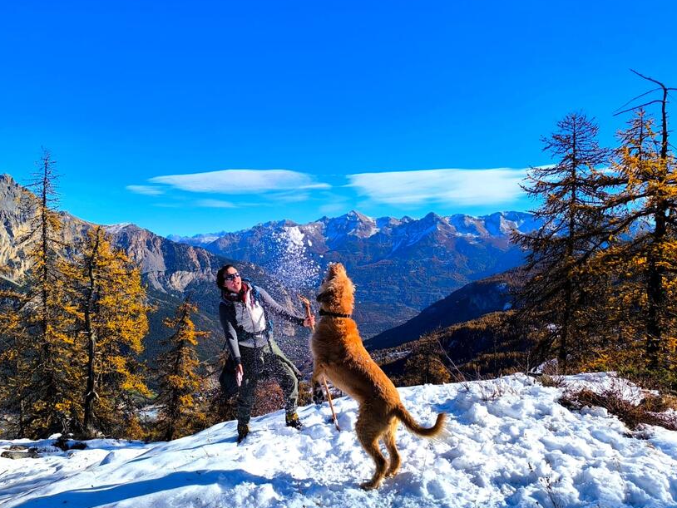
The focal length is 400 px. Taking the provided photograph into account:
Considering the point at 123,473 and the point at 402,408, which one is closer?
the point at 402,408

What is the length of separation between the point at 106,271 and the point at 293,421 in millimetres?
16456

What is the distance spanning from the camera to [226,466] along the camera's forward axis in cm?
496

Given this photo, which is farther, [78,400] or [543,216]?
[78,400]

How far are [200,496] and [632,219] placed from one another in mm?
12001

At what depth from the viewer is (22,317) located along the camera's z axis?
18420 mm

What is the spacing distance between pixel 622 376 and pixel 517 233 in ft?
31.9

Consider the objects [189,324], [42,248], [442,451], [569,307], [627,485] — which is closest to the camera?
[627,485]

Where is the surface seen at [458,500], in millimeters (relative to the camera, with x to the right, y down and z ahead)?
(1168, 2432, 3956)

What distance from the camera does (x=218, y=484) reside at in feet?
14.5

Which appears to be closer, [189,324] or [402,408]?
[402,408]

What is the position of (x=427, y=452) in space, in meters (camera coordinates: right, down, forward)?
(1.09, 2.48, 4.98)

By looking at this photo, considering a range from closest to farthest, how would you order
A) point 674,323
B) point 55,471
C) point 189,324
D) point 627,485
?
point 627,485 → point 55,471 → point 674,323 → point 189,324

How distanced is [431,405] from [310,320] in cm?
274

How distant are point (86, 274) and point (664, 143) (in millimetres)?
21892

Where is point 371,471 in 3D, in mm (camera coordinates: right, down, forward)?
(382, 2640, 4795)

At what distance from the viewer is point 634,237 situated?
37.2 ft

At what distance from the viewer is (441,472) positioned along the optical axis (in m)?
4.46

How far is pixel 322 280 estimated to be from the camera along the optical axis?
4.89 metres

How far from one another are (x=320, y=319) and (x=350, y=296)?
0.47m

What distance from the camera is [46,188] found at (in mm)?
17542

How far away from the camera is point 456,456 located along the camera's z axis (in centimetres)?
479

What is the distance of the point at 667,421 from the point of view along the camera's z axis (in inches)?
209
